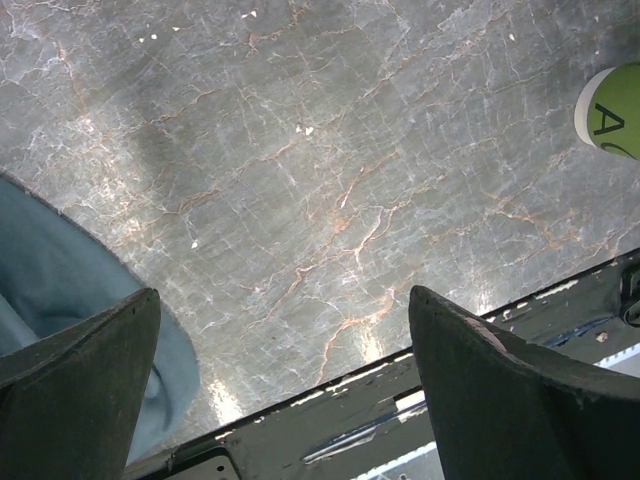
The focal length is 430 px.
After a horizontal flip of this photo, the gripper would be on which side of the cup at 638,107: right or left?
right
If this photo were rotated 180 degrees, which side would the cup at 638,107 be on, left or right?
left
